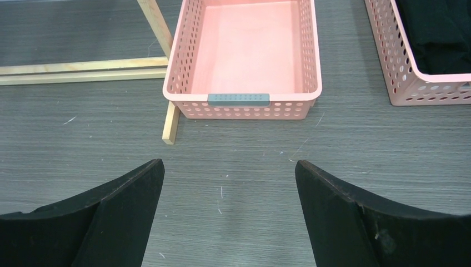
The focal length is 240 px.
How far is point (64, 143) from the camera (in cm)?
41.3
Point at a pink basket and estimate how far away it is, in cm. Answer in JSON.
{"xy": [244, 69], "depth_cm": 42.5}
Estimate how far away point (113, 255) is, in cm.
8.9
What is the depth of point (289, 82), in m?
0.402
